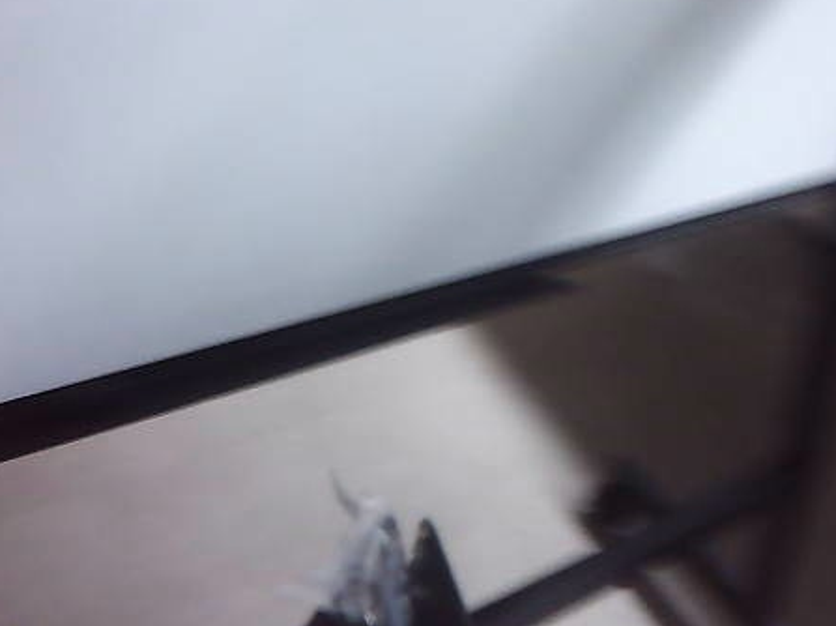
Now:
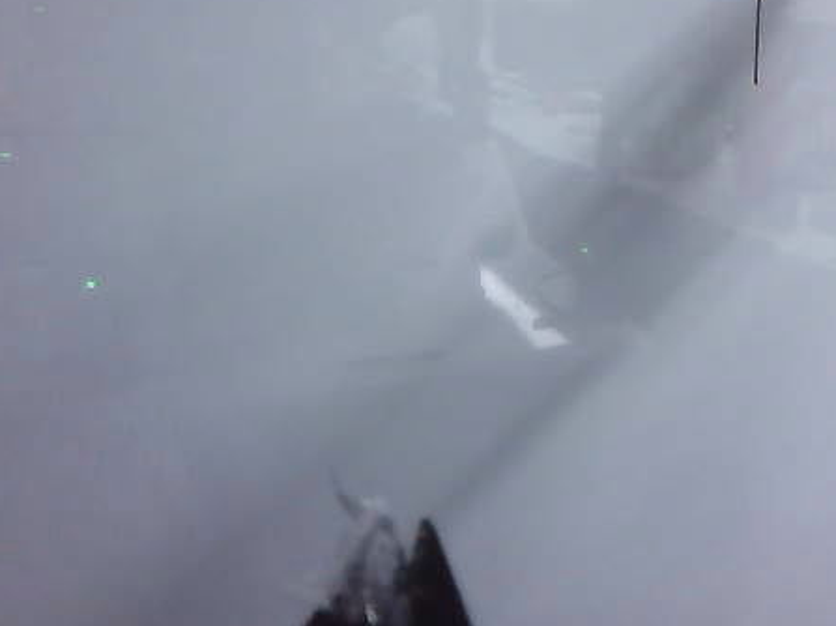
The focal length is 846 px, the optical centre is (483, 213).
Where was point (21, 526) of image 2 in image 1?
out of view
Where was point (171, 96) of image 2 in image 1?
out of view
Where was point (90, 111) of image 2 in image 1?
out of view
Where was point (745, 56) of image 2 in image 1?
out of view
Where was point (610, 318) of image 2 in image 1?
out of view
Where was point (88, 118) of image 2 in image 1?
out of view
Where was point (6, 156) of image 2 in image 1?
out of view
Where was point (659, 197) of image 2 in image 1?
out of view
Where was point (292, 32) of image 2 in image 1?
out of view
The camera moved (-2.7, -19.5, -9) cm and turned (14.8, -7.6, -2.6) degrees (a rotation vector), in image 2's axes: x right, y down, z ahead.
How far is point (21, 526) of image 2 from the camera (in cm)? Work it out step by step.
Match in image 1: out of view, so can't triangulate
Estimated depth ≈ 41.2 cm
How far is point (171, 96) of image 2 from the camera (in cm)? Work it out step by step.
Match in image 1: out of view, so can't triangulate
Estimated depth ≈ 35.8 cm
